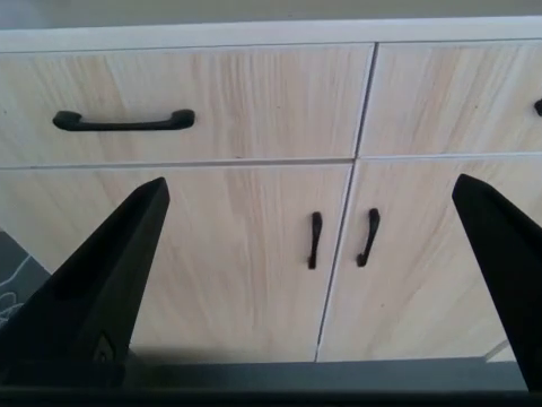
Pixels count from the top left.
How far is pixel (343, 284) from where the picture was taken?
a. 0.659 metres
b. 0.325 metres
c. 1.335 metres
a.
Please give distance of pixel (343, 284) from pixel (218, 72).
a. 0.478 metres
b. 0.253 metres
a.
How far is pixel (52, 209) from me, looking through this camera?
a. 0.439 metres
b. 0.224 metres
a.
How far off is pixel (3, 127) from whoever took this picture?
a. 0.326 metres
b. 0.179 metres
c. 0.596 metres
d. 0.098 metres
a.
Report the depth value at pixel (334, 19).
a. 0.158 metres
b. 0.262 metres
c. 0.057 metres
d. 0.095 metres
b.
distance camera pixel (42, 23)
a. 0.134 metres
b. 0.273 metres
b.
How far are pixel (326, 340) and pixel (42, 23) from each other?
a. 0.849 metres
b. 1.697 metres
a.
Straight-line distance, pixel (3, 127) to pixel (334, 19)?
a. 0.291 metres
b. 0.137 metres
a.
